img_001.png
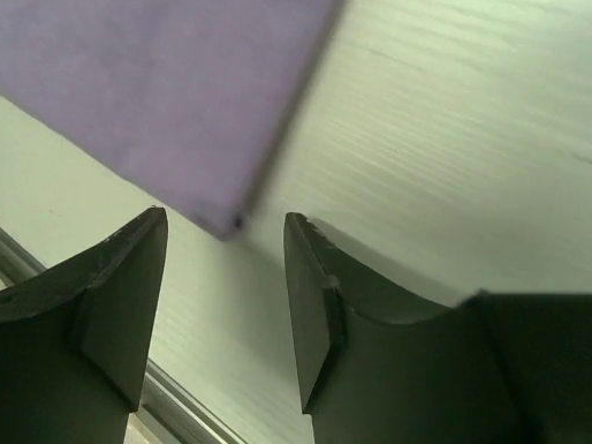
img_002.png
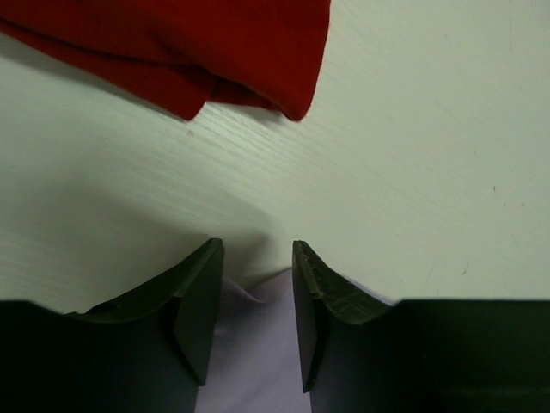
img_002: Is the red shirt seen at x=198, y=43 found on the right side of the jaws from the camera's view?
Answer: No
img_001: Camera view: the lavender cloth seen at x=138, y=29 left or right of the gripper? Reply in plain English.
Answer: The lavender cloth seen at x=138, y=29 is positioned to the gripper's left.
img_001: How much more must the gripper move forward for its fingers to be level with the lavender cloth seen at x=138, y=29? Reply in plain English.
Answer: The axial distance from the jaws to the lavender cloth seen at x=138, y=29 is 3.3 in.
